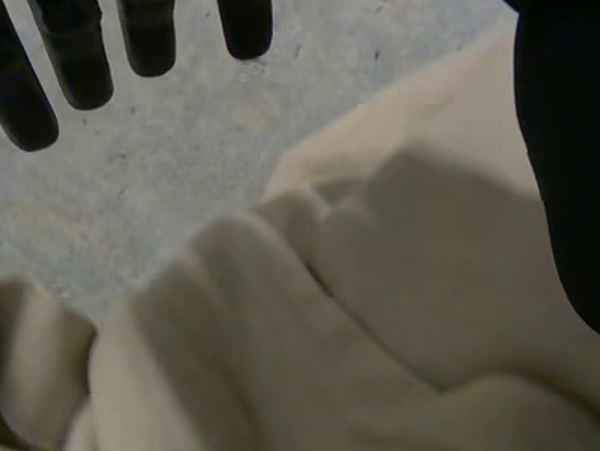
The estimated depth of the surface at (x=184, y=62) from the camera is 46 centimetres.
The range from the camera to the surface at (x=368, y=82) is 49 centimetres.
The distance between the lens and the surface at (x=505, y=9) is 52 centimetres.
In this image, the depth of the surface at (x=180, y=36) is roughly 46 centimetres.
